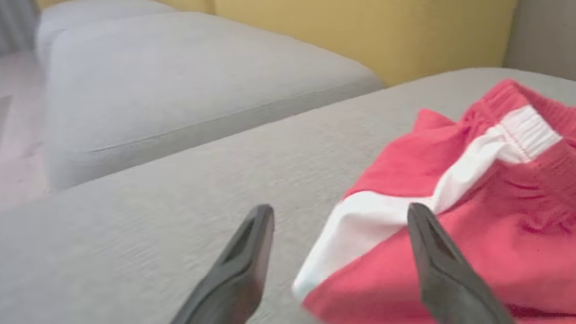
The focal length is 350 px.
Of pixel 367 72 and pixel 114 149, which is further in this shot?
pixel 367 72

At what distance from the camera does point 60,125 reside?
1.756 ft

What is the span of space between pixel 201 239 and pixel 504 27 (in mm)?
773

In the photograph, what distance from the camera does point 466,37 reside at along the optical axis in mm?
637

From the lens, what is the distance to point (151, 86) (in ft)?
1.91

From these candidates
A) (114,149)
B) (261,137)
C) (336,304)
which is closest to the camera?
(336,304)

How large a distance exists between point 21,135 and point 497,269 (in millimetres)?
1723

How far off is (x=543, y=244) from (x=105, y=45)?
0.96 metres

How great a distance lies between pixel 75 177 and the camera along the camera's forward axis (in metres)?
0.47

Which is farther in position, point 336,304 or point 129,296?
point 129,296

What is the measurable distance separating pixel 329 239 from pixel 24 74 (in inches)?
105.83

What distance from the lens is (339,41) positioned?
31.46 inches

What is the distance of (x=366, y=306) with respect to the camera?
12.2 centimetres

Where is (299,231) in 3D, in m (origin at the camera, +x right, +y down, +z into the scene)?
(0.007, 0.043, 0.210)

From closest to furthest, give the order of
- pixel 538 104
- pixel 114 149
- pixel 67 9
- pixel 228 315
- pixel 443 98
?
pixel 228 315
pixel 538 104
pixel 443 98
pixel 114 149
pixel 67 9

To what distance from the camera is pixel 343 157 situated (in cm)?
28.6

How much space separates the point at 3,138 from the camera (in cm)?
143.7

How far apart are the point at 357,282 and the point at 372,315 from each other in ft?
0.05

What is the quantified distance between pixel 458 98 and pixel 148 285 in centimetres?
37.0

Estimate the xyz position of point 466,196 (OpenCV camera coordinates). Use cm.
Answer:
(7.3, 1.4, 13.1)

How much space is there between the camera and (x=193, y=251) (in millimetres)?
208

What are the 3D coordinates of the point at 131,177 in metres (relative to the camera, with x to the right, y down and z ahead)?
(-0.129, 0.013, 0.307)

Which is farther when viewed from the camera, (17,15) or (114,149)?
(17,15)
